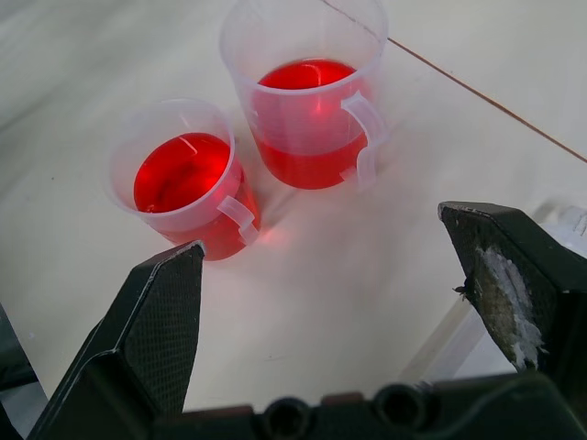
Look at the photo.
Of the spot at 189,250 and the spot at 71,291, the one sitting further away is the spot at 71,291.
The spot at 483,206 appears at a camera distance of 86 millimeters.
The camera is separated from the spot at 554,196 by 243 millimeters.
